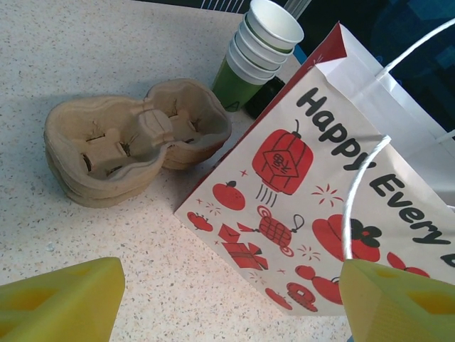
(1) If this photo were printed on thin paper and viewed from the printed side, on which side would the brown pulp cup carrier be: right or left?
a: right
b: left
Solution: b
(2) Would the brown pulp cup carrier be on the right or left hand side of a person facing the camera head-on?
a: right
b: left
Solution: a
